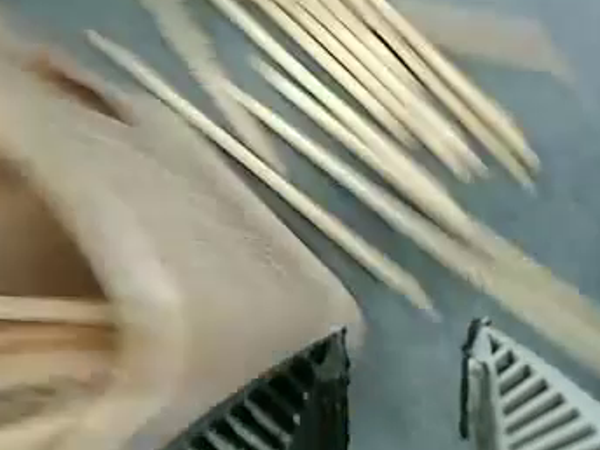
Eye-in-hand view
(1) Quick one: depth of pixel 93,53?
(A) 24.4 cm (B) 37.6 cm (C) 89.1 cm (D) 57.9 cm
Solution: B
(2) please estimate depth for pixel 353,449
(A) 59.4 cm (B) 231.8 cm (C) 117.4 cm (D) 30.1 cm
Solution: D
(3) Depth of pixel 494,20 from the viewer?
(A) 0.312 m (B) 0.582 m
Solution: A
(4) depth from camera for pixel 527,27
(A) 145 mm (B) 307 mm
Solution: B
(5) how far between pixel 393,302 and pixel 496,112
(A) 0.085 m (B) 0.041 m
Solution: A
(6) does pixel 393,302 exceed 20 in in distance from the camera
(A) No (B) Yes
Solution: A
